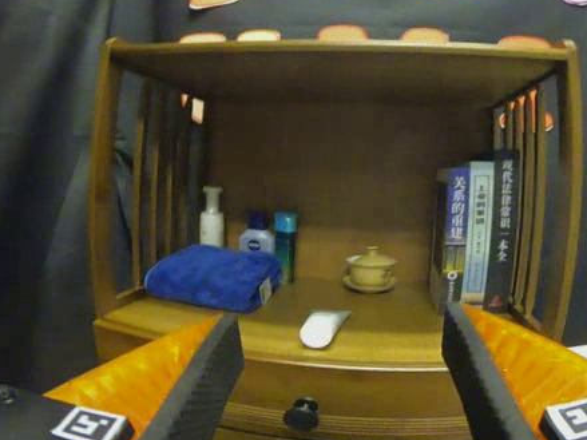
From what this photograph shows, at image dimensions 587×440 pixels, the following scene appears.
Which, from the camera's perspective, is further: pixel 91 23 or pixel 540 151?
pixel 91 23

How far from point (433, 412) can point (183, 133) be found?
65.6 centimetres

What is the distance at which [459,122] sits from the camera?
2.493 ft

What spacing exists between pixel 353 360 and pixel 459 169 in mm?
329

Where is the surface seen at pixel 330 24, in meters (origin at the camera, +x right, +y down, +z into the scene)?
(0.090, -0.578, 1.031)

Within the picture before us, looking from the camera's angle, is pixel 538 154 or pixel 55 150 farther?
pixel 55 150

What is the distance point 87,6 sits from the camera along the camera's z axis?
1.187 meters

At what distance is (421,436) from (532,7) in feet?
3.715

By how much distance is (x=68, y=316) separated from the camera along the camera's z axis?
1261 mm

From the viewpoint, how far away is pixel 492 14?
0.921 meters

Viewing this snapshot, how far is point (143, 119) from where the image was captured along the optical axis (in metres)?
0.626

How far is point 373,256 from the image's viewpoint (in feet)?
2.416

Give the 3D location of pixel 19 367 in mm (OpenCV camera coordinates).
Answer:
(-812, 546, 1044)

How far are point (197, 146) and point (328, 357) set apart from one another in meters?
0.539

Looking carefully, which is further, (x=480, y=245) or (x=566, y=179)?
(x=480, y=245)

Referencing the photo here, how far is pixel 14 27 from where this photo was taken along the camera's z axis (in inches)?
36.04

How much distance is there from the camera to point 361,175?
32.04 inches
